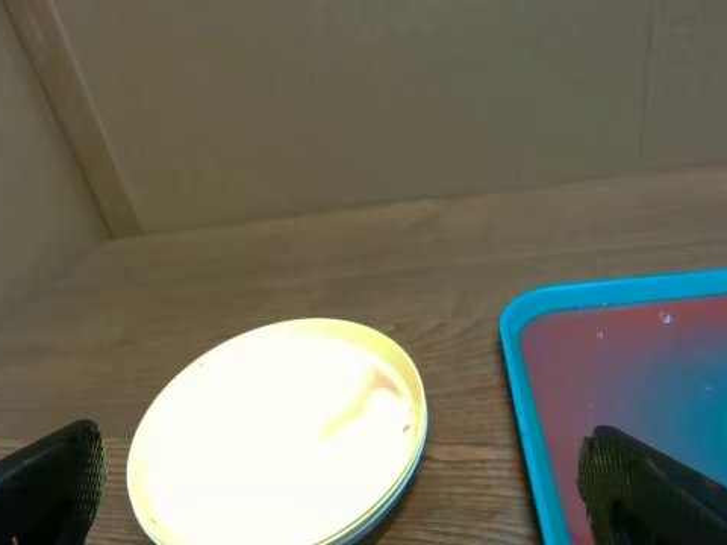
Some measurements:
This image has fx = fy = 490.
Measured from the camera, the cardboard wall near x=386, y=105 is 58 cm away.
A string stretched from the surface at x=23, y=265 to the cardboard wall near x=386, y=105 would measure 50 cm.
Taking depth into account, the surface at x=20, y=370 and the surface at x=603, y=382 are 51 cm apart.
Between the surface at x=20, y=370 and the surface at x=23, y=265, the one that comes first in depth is the surface at x=20, y=370.
